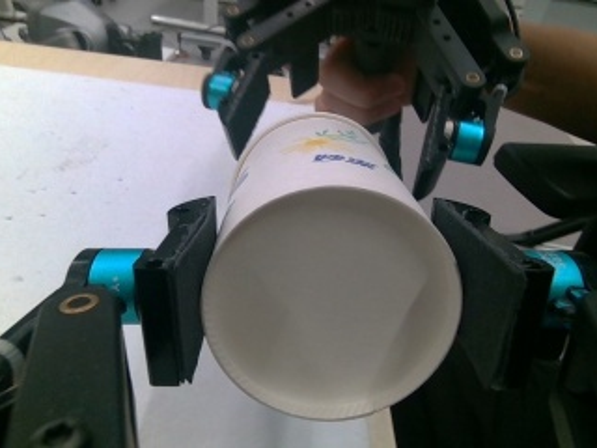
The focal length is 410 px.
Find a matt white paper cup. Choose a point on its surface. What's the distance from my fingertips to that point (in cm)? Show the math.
Where the fingertips would meet: at (321, 250), depth ≈ 11.4 cm
Matt white paper cup: at (333, 286), depth ≈ 8.2 cm
Forward = object depth - fingertip depth = 8.2 - 11.4 = -3.2 cm
Right of the fingertips ≈ 0.0 cm
Down from the fingertips ≈ 0.5 cm
Straight-line distance = sqrt(forward^2 + right^2 + down^2) = sqrt((-3.2)^2 + 0.0^2 + 0.5^2) = 3.2 cm
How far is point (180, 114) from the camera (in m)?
0.39
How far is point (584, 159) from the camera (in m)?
0.33
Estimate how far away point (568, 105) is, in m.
0.29
